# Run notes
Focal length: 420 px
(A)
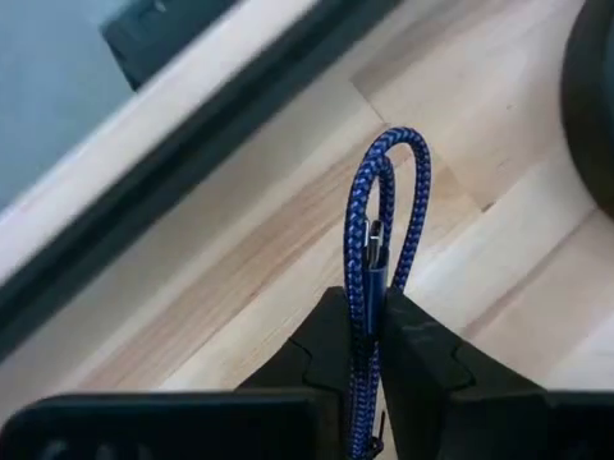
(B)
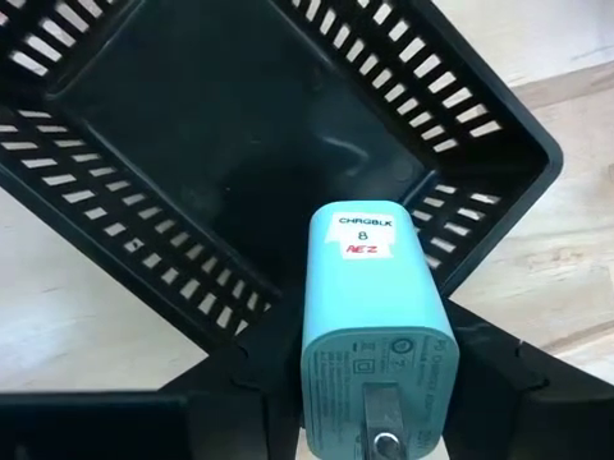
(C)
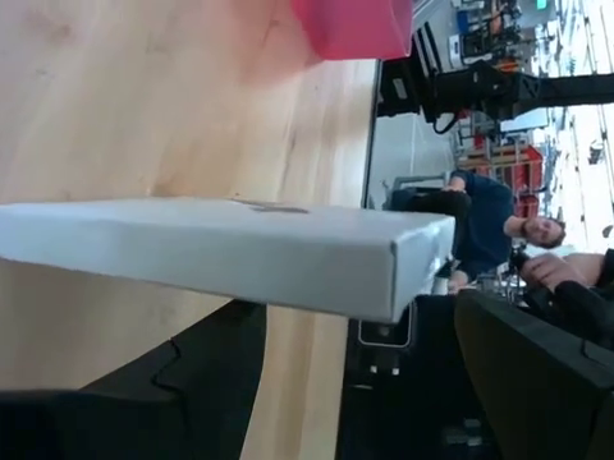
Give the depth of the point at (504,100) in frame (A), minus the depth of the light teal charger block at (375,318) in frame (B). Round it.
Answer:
12 centimeters.
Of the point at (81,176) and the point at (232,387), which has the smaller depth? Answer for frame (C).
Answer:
The point at (232,387).
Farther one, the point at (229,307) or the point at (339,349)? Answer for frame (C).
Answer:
The point at (339,349).
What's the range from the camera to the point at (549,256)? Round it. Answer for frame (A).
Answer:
~20 centimeters.
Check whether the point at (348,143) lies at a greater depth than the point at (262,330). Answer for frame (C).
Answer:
Yes.
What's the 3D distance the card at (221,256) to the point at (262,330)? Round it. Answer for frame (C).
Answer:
~2 centimeters.
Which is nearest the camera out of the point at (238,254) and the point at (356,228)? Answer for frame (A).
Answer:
The point at (356,228).
